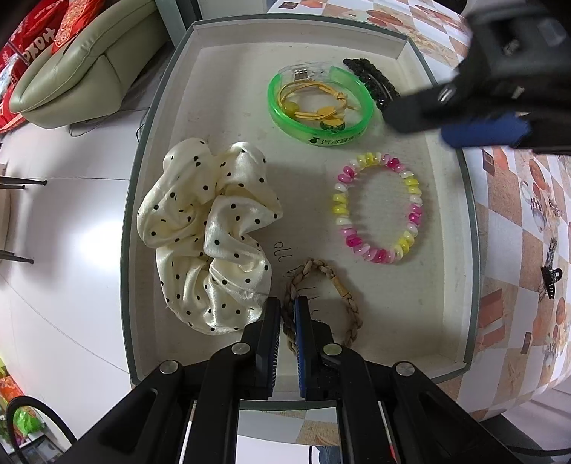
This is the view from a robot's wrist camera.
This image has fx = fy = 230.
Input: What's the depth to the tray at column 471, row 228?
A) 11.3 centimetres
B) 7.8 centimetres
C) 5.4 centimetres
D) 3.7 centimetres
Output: A
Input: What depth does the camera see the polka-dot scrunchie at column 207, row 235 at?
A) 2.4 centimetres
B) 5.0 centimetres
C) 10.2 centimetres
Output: C
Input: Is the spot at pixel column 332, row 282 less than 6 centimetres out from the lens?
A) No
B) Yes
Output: A
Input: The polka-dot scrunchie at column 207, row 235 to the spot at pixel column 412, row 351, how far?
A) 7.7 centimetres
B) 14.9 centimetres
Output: B
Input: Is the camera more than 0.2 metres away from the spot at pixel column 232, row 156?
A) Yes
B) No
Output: B
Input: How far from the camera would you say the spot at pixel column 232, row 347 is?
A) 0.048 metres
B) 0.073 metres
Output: B
